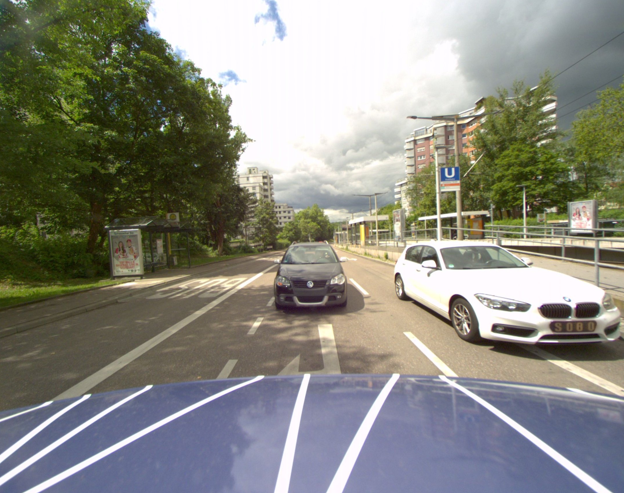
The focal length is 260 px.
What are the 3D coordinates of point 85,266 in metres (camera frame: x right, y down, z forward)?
(-11.43, 0.99, 13.09)

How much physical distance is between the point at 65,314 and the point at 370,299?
7.61m

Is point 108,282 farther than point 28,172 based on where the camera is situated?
Yes

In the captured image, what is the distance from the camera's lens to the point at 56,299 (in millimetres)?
7778

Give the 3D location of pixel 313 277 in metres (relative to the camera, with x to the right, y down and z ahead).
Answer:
(0.03, 0.66, 5.69)

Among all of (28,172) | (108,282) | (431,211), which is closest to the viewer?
(28,172)

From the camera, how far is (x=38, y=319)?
5856mm

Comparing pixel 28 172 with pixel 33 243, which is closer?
pixel 28 172

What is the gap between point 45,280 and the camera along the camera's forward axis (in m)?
11.9

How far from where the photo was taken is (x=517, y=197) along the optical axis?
39808mm

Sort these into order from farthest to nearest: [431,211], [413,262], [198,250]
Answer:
[431,211] → [198,250] → [413,262]

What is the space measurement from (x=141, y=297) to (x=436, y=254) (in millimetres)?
8731

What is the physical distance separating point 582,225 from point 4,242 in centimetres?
3215

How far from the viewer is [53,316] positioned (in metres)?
6.12

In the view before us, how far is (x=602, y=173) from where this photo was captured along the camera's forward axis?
139 feet

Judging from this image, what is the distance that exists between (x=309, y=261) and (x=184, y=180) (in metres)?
10.7

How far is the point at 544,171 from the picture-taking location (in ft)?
133

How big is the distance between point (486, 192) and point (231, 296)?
164 ft

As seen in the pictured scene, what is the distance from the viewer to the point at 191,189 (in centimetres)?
1455

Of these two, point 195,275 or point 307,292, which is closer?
point 307,292

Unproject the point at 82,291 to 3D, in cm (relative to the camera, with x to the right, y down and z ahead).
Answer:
(-811, 160, 916)

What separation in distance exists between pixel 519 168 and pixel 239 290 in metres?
45.5

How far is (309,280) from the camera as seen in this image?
5.57 meters
